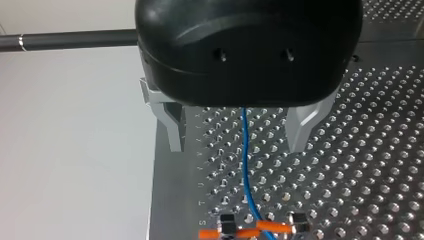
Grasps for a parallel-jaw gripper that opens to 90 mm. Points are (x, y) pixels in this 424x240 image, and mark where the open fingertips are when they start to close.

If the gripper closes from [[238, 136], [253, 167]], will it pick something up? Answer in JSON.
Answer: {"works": false, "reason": "slips"}

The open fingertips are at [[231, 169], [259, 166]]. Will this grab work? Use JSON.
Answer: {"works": true}

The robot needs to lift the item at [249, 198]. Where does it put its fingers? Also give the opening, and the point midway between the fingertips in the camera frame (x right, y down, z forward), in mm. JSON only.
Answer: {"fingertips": [[232, 158], [258, 157]], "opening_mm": 27, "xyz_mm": [32, 31, 328]}

